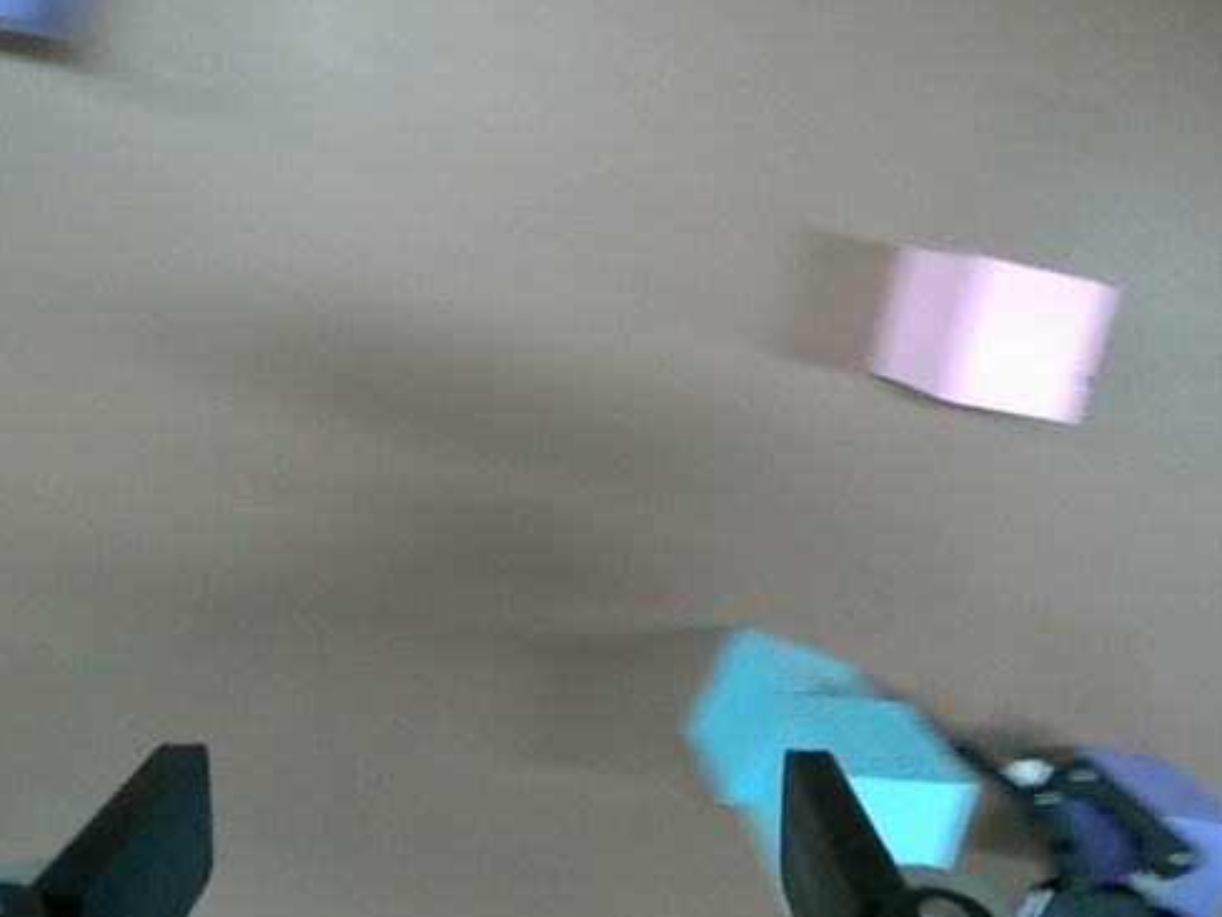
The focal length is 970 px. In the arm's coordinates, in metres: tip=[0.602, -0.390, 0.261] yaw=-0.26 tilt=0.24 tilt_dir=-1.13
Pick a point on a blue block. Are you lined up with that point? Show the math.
Blue block: pixel (757, 670)
Where the gripper would land: (440, 385)
Error right in the picture ≈ 0.135 m
Error up in the picture ≈ -0.133 m
Picture right, in the arm's axes = (cos(yaw), sin(yaw)) = (cos(-0.26), sin(-0.26)) = (0.966, -0.257)
Picture up, in the arm's axes = (-sin(yaw), cos(yaw)) = (0.257, 0.966)
Move = error right × picture right + error up × picture up = 0.135 × (0.966, -0.257) + (-0.133) × (0.257, 0.966) = (0.096, -0.163) m
Goal = tip + move = (0.602, -0.390) + (0.096, -0.163) = (0.698, -0.553) m
Distance to move = √(0.096² + (-0.163)²) = 0.189 m
Lined up (within 0.02 m)? 0.189 ≥ 0.02, so no
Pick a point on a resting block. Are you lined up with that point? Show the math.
Resting block: pixel (985, 331)
Where the gripper would land: (440, 385)
Error right in the picture ≈ 0.216 m
Error up in the picture ≈ 0.024 m
Picture right, in the arm's axes = (cos(yaw), sin(yaw)) = (cos(-0.26), sin(-0.26)) = (0.966, -0.257)
Picture up, in the arm's axes = (-sin(yaw), cos(yaw)) = (0.257, 0.966)
Move = error right × picture right + error up × picture up = 0.216 × (0.966, -0.257) + 0.024 × (0.257, 0.966) = (0.215, -0.032) m
Goal = tip + move = (0.602, -0.390) + (0.215, -0.032) = (0.817, -0.422) m
Distance to move = √(0.215² + (-0.032)²) = 0.217 m
Lined up (within 0.02 m)? 0.217 ≥ 0.02, so no
